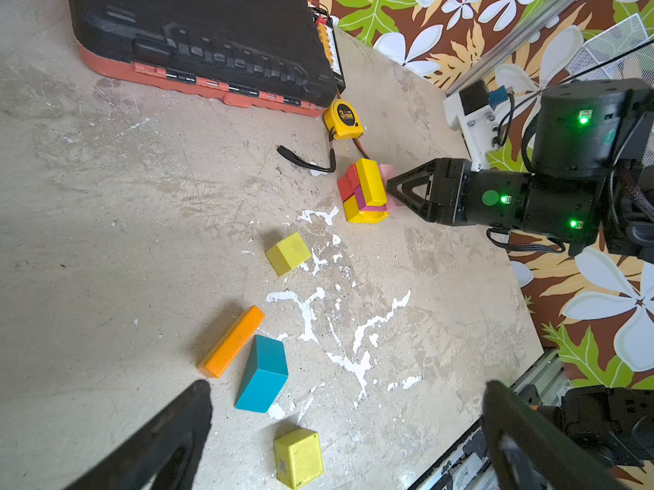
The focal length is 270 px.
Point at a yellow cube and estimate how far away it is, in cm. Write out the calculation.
Position in the image: (298, 450)
Opposite edges: (276, 462), (321, 455)
Size in the image = √((321 − 276)² + (462 − 455)²) = 46 px
True size ≈ 3.8 cm
Distance from the camera = focal length × true size / size in the image = 270 × 3.8 / 46 = 22.3 cm
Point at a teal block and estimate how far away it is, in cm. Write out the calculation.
Position in the image: (265, 376)
Opposite edges: (245, 370), (285, 382)
Size in the image = √((285 − 245)² + (382 − 370)²) = 42 px
True size ≈ 3.6 cm
Distance from the camera = focal length × true size / size in the image = 270 × 3.6 / 42 = 23.1 cm
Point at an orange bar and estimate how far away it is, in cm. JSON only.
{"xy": [216, 361], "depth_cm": 21.0}
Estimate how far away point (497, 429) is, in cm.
8.7
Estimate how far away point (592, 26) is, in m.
0.627
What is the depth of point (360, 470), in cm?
28.3
